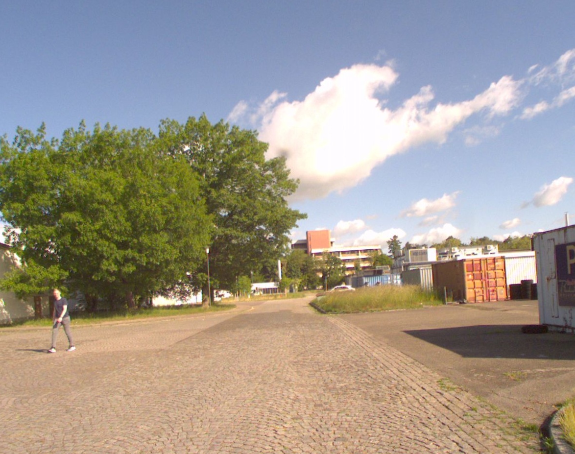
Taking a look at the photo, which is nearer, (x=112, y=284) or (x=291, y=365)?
(x=291, y=365)

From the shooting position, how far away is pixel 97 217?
28.0 metres

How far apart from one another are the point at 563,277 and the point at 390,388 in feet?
23.2

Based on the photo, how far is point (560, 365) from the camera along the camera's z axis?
770 cm

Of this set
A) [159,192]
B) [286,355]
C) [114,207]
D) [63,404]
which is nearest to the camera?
[63,404]

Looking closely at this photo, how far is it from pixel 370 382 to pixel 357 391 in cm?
73

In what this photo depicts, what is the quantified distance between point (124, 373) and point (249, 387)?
3215mm

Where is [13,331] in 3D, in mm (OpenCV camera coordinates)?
(-16121, 6051, 26867)

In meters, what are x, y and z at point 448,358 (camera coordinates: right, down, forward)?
(3.10, 2.52, 9.06)

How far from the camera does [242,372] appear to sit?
8.71 m

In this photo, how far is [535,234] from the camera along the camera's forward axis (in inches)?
513

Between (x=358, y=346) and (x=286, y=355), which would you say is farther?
(x=358, y=346)

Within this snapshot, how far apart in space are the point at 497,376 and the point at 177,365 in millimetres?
6372

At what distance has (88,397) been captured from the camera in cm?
707

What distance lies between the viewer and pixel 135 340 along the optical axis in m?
16.7

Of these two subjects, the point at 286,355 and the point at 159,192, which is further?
the point at 159,192

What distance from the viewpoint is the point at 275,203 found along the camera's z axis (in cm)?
4409

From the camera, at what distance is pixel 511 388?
6464mm

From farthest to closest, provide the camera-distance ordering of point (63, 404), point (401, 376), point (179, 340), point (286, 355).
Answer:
1. point (179, 340)
2. point (286, 355)
3. point (401, 376)
4. point (63, 404)

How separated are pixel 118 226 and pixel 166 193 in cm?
505

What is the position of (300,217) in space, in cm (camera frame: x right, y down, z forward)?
(109, -67, 4160)

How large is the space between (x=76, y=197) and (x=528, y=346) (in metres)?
26.0

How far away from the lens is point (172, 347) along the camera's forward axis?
1346 cm
